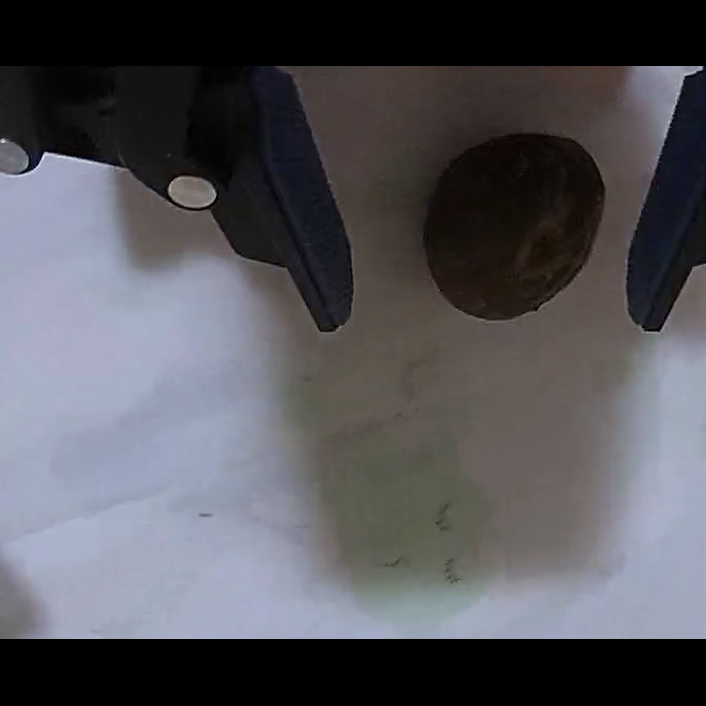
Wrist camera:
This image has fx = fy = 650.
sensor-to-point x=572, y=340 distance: 16.1 cm
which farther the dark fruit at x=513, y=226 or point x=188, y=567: Point x=188, y=567
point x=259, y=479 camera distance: 15.5 cm
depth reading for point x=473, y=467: 17.1 cm
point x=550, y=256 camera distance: 12.5 cm
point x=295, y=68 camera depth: 11.9 cm
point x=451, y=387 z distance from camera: 15.8 cm
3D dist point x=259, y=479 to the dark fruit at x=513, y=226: 8.3 cm
